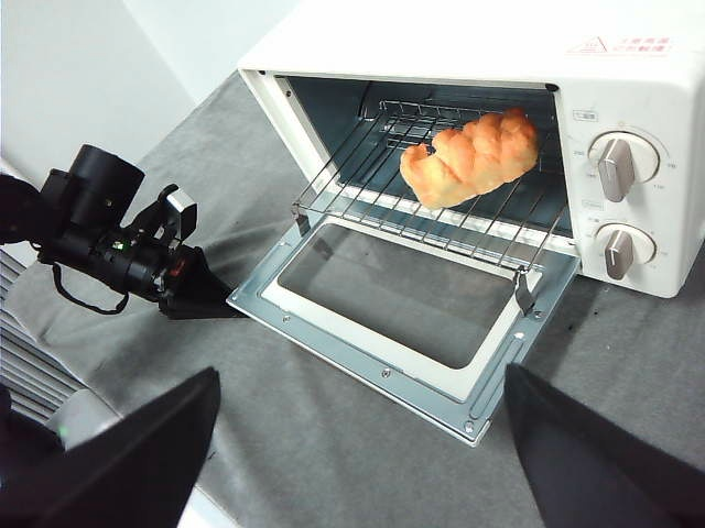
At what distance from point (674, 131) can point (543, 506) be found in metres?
0.22

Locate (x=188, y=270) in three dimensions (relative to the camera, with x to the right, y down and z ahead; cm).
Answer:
(-17.4, 0.8, 50.1)

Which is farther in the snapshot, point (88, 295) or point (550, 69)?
point (88, 295)

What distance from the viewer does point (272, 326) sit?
17.87 inches

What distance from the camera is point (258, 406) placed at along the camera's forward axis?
0.45 m

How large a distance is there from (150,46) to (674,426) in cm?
166.1

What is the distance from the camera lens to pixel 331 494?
0.38 metres

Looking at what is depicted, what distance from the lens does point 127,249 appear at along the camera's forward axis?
0.47 meters

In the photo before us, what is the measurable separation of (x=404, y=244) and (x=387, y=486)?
0.755 feet

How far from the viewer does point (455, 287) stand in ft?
1.49

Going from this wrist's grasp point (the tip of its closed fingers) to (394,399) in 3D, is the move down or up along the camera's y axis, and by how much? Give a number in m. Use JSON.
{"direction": "down", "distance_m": 0.073}

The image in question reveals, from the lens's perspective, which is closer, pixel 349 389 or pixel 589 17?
pixel 589 17

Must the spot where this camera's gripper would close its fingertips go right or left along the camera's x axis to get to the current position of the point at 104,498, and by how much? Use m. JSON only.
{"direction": "left", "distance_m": 0.041}

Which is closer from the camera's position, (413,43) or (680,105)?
(680,105)

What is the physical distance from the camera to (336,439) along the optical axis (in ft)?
1.32

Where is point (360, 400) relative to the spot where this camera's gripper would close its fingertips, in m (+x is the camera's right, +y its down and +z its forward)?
(-0.002, 0.087, 0.294)

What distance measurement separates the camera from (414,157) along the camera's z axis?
39.8cm

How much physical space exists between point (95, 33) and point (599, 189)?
60.63 inches

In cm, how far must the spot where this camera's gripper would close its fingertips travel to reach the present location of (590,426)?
5.3

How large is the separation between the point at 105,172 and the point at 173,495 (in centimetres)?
43.9

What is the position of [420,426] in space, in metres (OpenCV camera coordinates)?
(0.045, 0.127, 0.385)

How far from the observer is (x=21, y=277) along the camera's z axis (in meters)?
0.77

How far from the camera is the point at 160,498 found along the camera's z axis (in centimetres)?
9.4

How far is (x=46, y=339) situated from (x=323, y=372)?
1.363 feet

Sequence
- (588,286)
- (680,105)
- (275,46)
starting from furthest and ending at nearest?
(275,46) → (588,286) → (680,105)

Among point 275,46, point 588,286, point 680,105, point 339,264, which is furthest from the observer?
point 339,264

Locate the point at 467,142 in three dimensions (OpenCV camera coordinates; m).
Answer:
(0.081, -0.092, 0.379)
